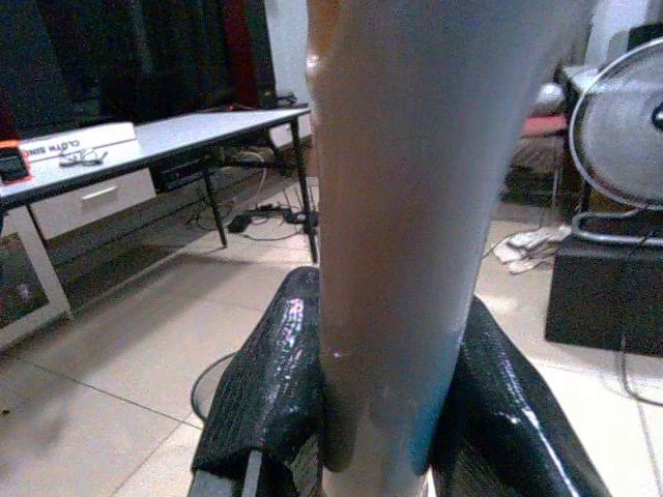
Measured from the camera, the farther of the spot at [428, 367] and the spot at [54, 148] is the spot at [54, 148].
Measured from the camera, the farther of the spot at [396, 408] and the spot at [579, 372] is the spot at [579, 372].
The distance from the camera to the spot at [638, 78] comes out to 1013mm.
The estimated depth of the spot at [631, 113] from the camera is 1010mm.
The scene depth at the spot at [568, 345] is 1138mm.
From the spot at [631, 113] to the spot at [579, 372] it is 643mm.
